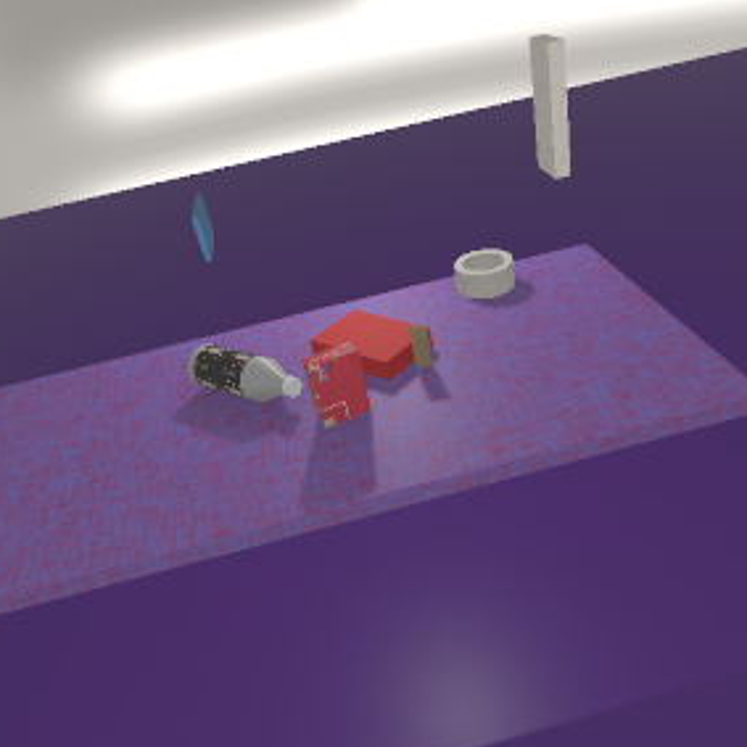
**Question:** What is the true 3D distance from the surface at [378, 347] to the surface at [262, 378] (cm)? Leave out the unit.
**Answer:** 19

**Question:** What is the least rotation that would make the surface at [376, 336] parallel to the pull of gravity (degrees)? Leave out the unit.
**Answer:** 90

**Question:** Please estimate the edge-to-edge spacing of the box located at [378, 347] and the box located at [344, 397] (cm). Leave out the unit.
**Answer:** 6

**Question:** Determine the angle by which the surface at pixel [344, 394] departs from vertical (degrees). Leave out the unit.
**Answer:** 0

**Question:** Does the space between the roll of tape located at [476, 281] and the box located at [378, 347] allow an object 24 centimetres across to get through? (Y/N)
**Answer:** N

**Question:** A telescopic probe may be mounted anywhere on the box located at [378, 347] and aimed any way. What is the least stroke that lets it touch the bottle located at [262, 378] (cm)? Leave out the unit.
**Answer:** 9

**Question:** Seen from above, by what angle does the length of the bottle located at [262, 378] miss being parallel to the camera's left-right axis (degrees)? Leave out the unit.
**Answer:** 35

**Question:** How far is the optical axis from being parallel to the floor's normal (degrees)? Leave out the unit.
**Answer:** 58

